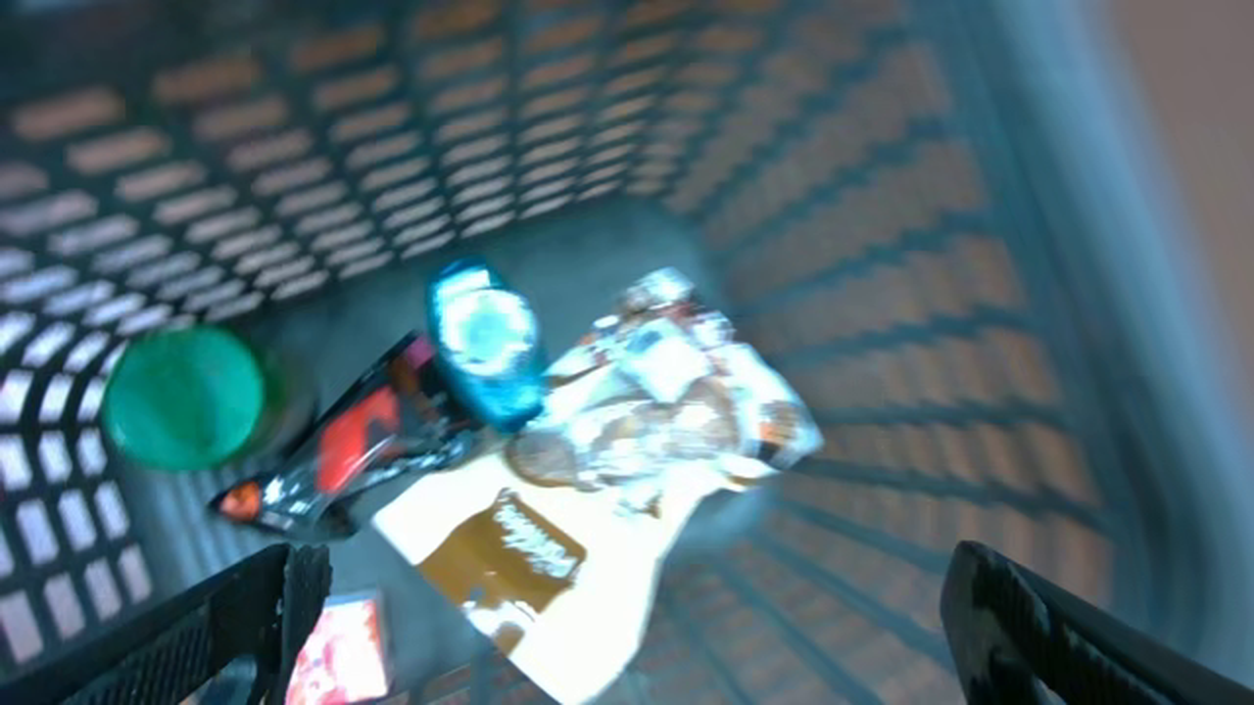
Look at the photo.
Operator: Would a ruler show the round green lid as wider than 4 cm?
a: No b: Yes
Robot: b
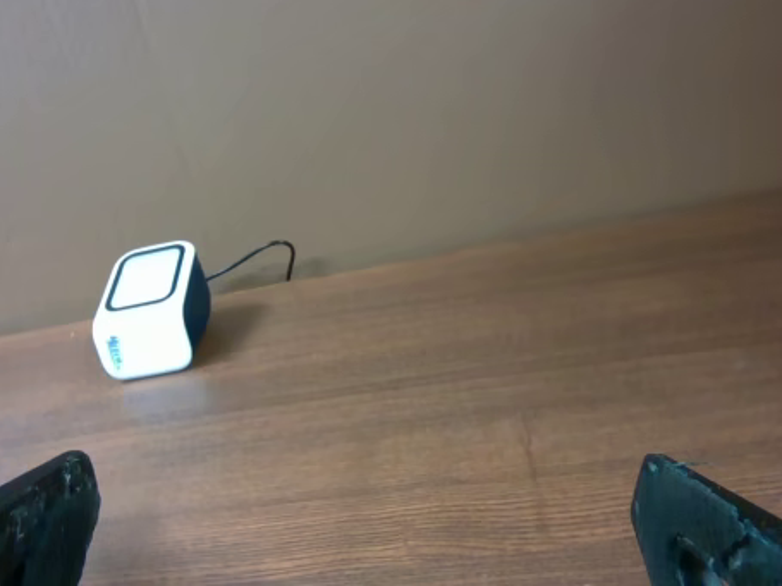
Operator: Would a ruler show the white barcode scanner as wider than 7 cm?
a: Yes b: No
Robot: a
